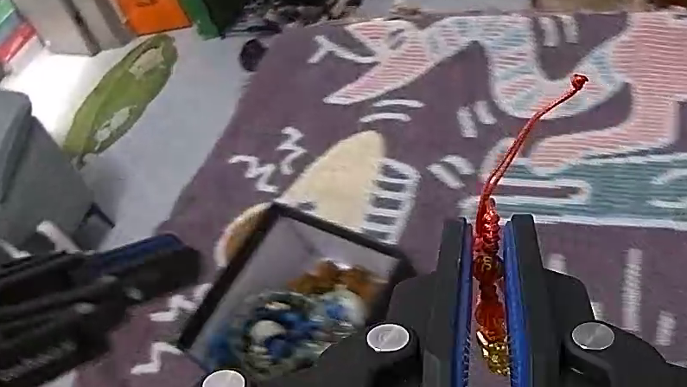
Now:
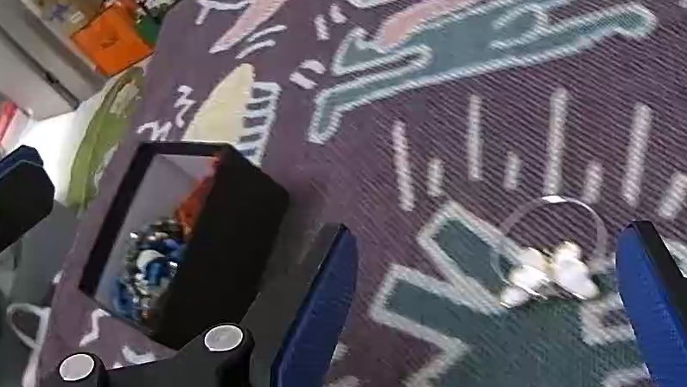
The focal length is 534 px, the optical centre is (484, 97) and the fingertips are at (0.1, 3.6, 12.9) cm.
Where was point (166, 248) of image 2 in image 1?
[288, 323]
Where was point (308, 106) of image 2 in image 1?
[452, 206]
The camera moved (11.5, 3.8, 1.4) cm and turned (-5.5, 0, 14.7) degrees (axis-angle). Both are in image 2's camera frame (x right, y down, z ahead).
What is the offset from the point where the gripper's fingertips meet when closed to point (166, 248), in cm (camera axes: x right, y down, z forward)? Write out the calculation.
Same point in image 1: (288, 323)
Lens distortion: too large to triangulate
Depth by eye ≈ 27.8 cm
Right of the camera ≈ -19.7 cm
Down from the camera ≈ 9.3 cm
Offset = (right, down, depth) - fingertips = (-19.7, 9.3, 27.8) - (0.1, 3.6, 12.9) = (-19.8, 5.7, 14.9) cm
Would closing now pinch that exact spot? no
